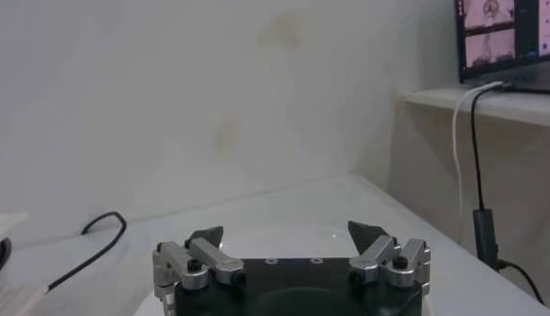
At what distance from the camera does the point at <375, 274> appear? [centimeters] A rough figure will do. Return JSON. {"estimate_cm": 15}
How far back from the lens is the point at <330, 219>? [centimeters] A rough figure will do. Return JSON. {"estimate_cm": 53}
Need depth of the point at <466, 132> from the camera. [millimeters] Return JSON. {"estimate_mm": 705}
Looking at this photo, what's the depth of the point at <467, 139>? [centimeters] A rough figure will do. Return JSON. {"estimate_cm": 71}
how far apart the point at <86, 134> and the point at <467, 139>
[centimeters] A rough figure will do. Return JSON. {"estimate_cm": 81}
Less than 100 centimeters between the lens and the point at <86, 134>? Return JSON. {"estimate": true}
